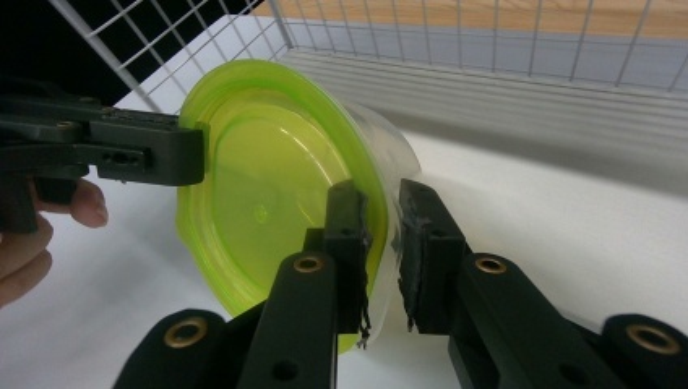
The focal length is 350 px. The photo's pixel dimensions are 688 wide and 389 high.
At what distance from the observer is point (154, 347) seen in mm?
52

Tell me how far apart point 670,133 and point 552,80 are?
0.246 ft

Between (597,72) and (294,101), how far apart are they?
22.6 cm

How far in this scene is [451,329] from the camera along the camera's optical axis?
78mm

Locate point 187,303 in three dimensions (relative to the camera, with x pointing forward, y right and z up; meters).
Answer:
(0.233, -0.103, -0.073)

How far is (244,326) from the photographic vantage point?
0.06 m

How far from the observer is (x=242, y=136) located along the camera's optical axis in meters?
0.14

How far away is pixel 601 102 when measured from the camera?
8.46 inches

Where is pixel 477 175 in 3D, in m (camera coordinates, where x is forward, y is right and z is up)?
(0.210, 0.080, 0.011)

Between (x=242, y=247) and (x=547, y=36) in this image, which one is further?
(x=547, y=36)

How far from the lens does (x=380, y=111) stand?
27.0cm

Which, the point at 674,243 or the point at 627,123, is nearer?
the point at 674,243

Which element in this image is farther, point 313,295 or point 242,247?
point 242,247

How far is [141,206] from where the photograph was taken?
1.009ft

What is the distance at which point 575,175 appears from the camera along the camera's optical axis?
19.1 centimetres

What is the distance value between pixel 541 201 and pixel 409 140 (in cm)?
9.1

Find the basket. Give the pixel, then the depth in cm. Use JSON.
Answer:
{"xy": [518, 49], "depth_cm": 27.2}

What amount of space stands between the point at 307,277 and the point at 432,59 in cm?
27.2
